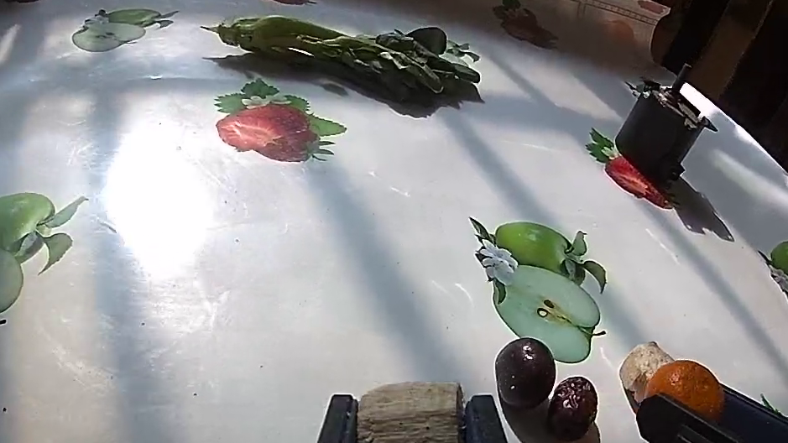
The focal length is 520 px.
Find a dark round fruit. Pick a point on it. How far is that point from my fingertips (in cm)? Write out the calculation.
Where the fingertips would meet: pixel (411, 409), depth: about 13.1 cm
Dark round fruit: pixel (524, 367), depth: about 18.6 cm
Forward = object depth - fingertip depth = 18.6 - 13.1 = 5.5 cm
Right of the fingertips: about 4.1 cm
Down from the fingertips: about -0.1 cm
Total distance = sqrt(forward^2 + right^2 + down^2) = sqrt(5.5^2 + 4.1^2 + (-0.1)^2) = 6.9 cm
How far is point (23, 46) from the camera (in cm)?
28.1
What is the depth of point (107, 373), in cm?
15.7
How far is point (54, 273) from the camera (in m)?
0.175
